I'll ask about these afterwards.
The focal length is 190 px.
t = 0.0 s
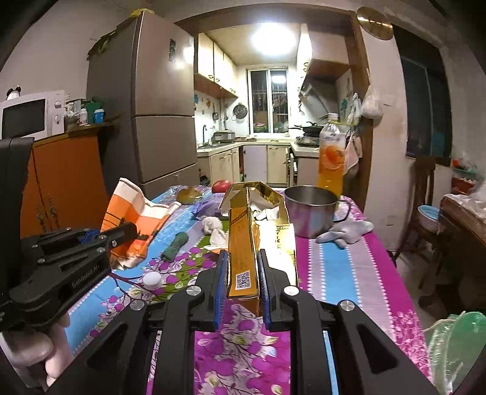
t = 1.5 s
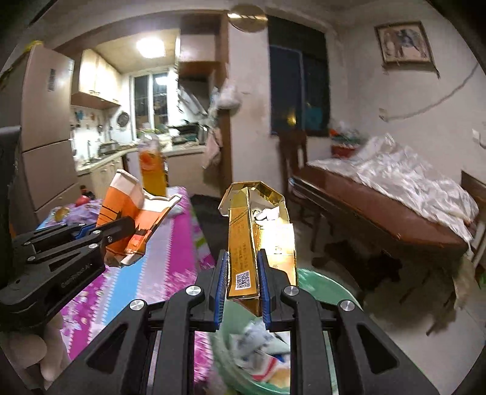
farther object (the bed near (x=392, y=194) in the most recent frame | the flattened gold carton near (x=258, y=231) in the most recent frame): the bed
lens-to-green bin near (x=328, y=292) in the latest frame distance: 30cm
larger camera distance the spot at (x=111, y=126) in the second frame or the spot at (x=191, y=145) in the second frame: the spot at (x=111, y=126) in the second frame
